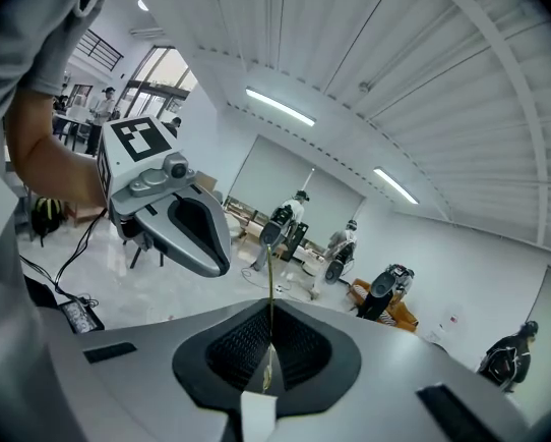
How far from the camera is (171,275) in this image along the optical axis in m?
1.432

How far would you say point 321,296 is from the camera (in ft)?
9.227

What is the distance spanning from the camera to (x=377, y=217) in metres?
4.061

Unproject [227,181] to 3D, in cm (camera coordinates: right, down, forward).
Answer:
(-126.1, -103.0, 386.6)

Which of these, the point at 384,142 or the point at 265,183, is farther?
the point at 265,183

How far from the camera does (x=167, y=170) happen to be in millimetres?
148

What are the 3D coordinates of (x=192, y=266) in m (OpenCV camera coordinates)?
(-0.084, 0.046, 0.142)

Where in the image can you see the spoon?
(270,281)

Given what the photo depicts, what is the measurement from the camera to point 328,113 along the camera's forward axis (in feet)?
6.768

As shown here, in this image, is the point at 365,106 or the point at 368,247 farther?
the point at 368,247

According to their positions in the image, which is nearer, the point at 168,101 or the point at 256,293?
the point at 256,293

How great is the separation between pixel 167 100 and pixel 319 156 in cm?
500.5

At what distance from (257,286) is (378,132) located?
287.3 centimetres

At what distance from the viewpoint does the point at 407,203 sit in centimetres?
334.1

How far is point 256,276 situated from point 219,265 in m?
2.414

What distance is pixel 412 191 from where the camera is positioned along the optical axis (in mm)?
2681

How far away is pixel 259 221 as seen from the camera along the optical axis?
4.028 m

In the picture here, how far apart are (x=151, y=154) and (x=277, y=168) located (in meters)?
4.000
